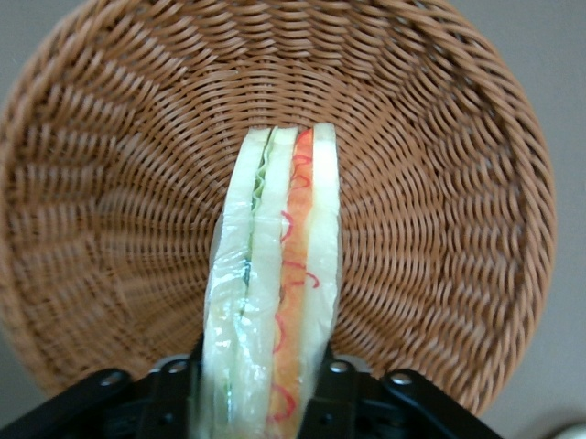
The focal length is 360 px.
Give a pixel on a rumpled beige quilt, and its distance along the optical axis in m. no rumpled beige quilt in view
